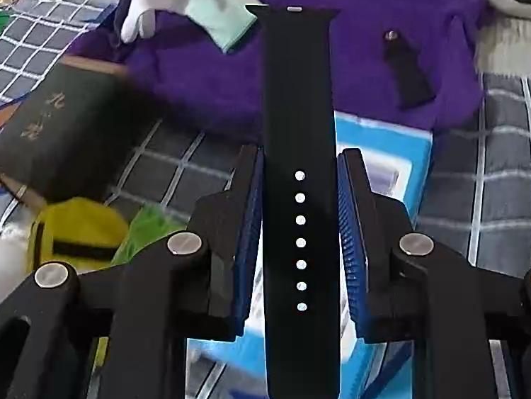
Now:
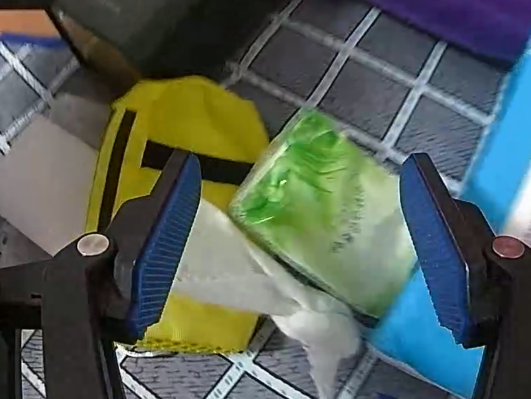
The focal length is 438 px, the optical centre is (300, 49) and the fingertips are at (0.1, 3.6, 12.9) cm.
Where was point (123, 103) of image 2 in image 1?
[37, 219]
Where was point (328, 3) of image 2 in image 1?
[170, 133]
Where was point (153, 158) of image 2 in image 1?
[58, 249]
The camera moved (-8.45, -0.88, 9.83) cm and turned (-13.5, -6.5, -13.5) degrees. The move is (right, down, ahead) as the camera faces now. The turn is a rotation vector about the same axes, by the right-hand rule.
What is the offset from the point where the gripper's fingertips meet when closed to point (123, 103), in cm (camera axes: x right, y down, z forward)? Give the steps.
Match in image 1: (37, 219)
Lens distortion: too large to triangulate
Depth by eye ≈ 16.0 cm
Right of the camera ≈ -6.9 cm
Down from the camera ≈ 2.1 cm
From the fingertips = (right, down, depth) - fingertips = (-6.9, 2.1, 16.0) - (0.1, 3.6, 12.9) = (-7.0, -1.5, 3.1) cm
Between the fingers? no
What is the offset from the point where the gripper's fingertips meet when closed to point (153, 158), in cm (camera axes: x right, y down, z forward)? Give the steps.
Match in image 1: (58, 249)
Lens distortion: too large to triangulate
Depth by eye ≈ 15.5 cm
Right of the camera ≈ -5.6 cm
Down from the camera ≈ 4.1 cm
From the fingertips = (right, down, depth) - fingertips = (-5.6, 4.1, 15.5) - (0.1, 3.6, 12.9) = (-5.7, 0.5, 2.6) cm
Between the fingers? no
